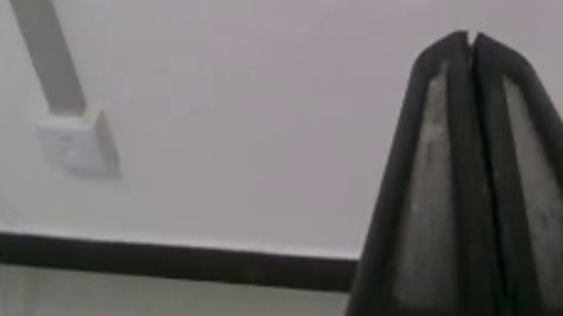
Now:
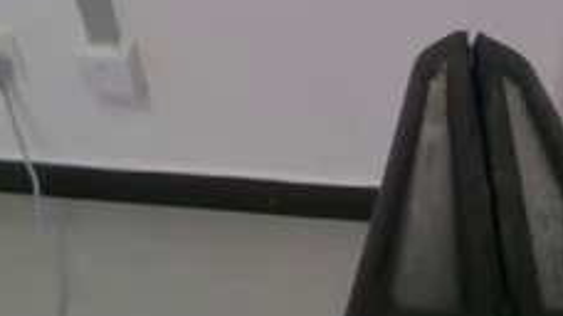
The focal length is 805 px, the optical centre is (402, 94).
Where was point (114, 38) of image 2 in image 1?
[79, 108]
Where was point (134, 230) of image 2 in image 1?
[105, 306]
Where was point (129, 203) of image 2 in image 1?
[100, 275]
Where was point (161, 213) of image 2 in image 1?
[135, 286]
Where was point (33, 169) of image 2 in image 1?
out of view
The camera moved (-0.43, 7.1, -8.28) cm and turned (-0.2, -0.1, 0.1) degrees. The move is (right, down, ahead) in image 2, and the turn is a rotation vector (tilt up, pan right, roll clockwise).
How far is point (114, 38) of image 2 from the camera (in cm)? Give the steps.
In image 1: (79, 108)
Lens distortion: small
Without the rotation = (79, 108) rotated by (0.2, 0.1, -0.1) degrees = (81, 106)
Disparity in y = 106 − 38 = 68 px
Pixels from centre = 106 − 94 = 12 px
Depth = (focal length × move down − pixels from centre × move ahead) ÷ disparity = (805 × 7.1 − 12 × (-8.28)) ÷ 68 = (5715.5 − (-99.36)) ÷ 68 = 5814.86 ÷ 68 = 85.5 cm
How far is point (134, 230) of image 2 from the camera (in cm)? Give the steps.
In image 1: (105, 306)
Lens distortion: small
Without the rotation = (105, 306) rotated by (0.2, 0.1, -0.1) degrees = (107, 303)
Disparity in y = 303 − 230 = 73 px
Pixels from centre = 303 − 94 = 209 px
Depth = (focal length × move down − pixels from centre × move ahead) ÷ disparity = (805 × 7.1 − 209 × (-8.28)) ÷ 73 = (5715.5 − (-1730.52)) ÷ 73 = 7446.02 ÷ 73 = 102.0 cm
